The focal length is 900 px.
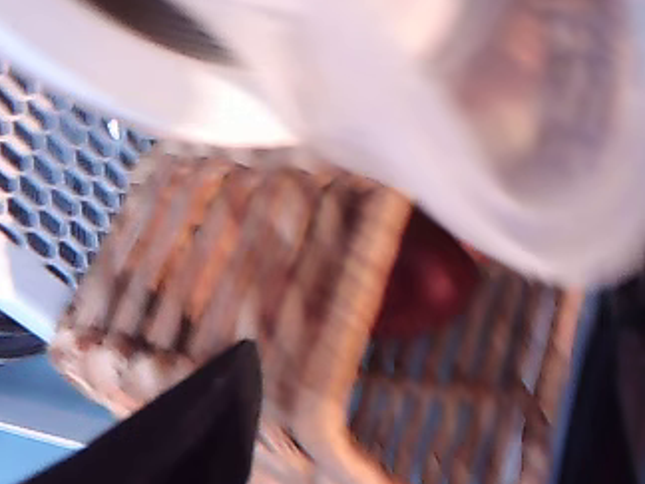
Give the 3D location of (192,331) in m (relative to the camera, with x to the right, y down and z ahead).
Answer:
(-0.036, 0.025, 0.262)

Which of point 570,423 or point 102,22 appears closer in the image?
point 102,22

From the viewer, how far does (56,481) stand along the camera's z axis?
9.7 centimetres

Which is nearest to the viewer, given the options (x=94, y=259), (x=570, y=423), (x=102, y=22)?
(x=102, y=22)

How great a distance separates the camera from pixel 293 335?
246 mm

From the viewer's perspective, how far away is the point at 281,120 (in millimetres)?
195

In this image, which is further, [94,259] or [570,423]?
[570,423]

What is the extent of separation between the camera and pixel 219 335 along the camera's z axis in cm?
25.6

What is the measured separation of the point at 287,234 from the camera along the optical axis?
0.259 m

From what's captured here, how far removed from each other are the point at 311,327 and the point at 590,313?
1.045 feet

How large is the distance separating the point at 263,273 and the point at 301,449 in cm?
5.0

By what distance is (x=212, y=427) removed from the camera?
11.1cm

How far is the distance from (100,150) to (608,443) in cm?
31.1

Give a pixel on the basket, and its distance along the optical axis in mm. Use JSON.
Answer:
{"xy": [313, 363], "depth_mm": 243}

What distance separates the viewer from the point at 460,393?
389 mm

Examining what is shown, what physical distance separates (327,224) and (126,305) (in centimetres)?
6.8

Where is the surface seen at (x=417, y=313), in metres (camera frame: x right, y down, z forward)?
(0.039, 0.030, 0.372)

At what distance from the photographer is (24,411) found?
0.572m
